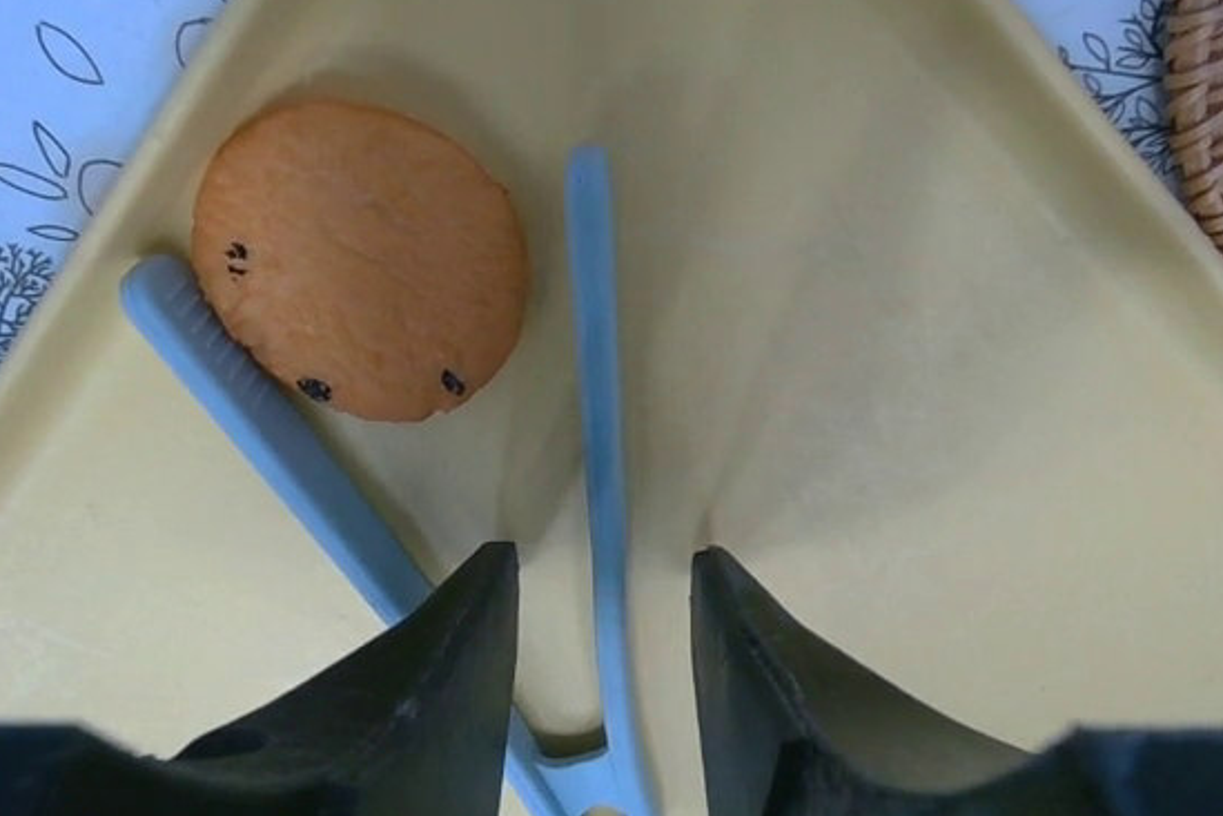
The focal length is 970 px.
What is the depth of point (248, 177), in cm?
11.7
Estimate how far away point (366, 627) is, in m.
0.162
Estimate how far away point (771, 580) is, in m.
0.157
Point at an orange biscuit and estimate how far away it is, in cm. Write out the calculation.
Position in the image: (359, 244)
Edge pixels: (196, 205), (522, 313)
Span in pixels = √((522 - 196)² + (313 - 205)²) = 343 px
Actual span ≈ 4.2 cm
Depth = focal length × actual span / span in pixels = 970 × 4.2 / 343 = 11.9 cm
